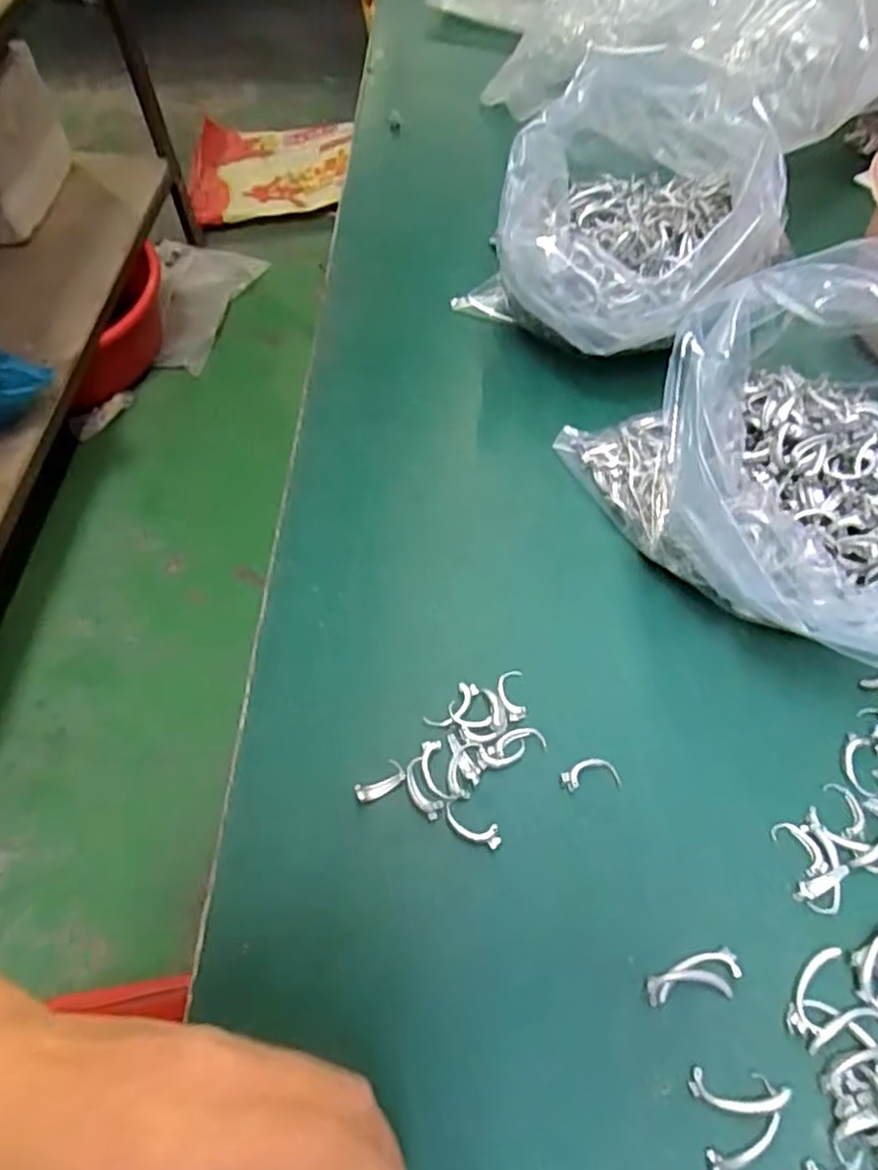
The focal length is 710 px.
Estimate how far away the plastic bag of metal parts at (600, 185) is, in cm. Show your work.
Opposite edges: (499, 203), (786, 201)
True size ≈ 14.8 cm
Apparent size = √((786 − 499)² + (203 − 201)²) = 287 px
Distance from the camera = focal length × true size ÷ apparent size = 710 × 14.8 ÷ 287 = 36.6 cm
